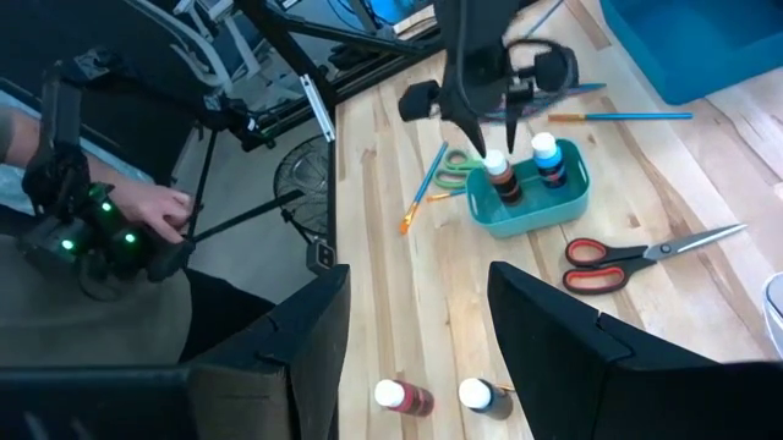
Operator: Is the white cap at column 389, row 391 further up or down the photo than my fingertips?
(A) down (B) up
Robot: A
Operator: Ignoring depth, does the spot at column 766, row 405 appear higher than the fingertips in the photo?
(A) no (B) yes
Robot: A
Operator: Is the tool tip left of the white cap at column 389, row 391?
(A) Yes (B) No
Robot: B
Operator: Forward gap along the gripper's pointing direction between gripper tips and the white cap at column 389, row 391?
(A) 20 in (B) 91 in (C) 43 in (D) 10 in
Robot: D
